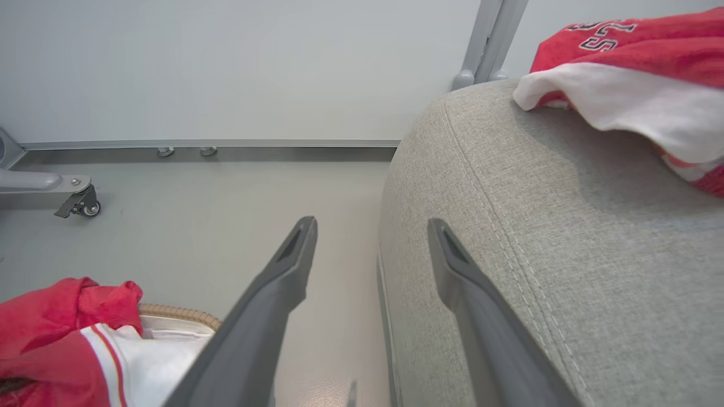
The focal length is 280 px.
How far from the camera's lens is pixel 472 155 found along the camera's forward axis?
20.9 cm

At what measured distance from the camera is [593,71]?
0.143 metres

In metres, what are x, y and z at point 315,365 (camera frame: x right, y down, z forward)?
(-0.067, 0.236, 0.398)

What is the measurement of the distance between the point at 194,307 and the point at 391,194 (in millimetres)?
379

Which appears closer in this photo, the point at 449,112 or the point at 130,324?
the point at 449,112

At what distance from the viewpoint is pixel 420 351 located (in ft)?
0.666

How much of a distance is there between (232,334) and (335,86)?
1.744ft

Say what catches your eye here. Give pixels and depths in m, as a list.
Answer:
- grey seat [566,238]: 0.147 m
- wheeled metal frame leg [74,197]: 0.510 m

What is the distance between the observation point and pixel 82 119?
538 mm

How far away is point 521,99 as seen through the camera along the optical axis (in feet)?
0.700

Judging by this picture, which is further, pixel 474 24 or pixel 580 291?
pixel 474 24

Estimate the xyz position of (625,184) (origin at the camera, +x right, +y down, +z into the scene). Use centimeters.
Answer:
(15.5, -1.1, 15.6)

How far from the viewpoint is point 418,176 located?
0.247 meters

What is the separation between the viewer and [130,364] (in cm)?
23.4

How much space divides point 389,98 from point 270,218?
1.125 feet

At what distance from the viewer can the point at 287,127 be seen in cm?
58.9

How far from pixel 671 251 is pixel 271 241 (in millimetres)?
520

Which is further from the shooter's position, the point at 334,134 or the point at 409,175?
the point at 334,134
